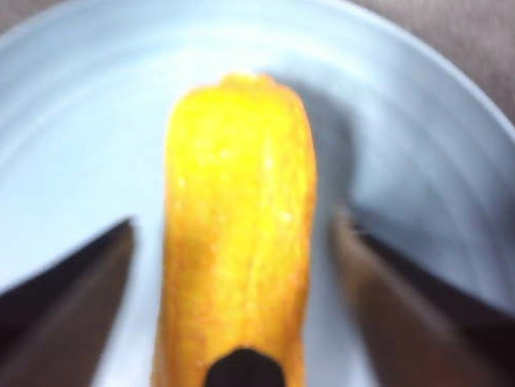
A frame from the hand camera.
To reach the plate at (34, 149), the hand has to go left.
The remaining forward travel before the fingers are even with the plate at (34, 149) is 0.029 m.
